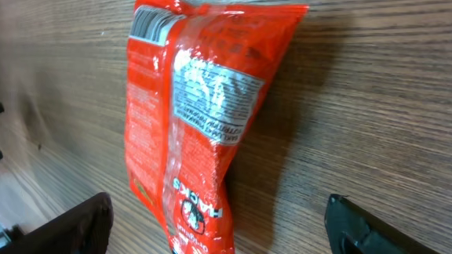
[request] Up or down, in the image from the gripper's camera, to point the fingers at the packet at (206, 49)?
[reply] up
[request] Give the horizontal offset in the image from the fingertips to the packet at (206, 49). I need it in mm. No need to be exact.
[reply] 5 left
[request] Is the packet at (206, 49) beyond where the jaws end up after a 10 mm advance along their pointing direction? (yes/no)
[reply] yes
